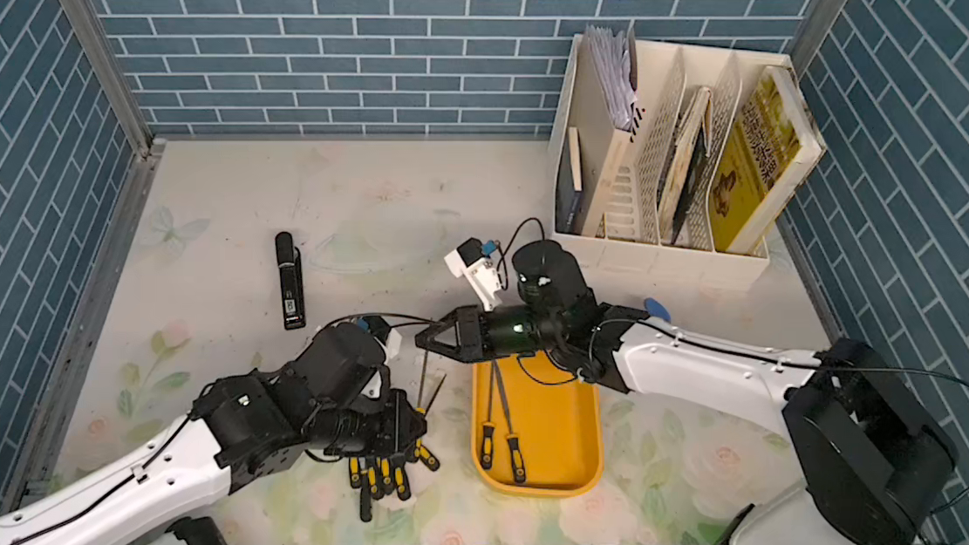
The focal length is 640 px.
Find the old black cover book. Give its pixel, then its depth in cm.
(679, 195), 103.9 cm
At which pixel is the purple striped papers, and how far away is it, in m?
(613, 51), 0.936 m
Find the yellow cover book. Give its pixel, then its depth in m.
(777, 149), 0.901 m
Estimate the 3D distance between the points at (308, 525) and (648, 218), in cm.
70.9
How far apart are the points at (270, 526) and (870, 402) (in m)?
0.67
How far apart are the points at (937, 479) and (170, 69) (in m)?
1.16
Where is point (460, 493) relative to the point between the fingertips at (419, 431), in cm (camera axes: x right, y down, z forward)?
5.2, 11.0, 8.1
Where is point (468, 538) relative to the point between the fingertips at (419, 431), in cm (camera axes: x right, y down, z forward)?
6.0, 15.2, 5.1
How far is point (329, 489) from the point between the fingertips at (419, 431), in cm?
17.9
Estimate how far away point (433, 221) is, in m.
1.12
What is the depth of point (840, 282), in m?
1.04
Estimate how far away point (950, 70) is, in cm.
80.9
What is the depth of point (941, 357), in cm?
82.4
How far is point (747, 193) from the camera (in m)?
0.97
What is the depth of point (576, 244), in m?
0.99
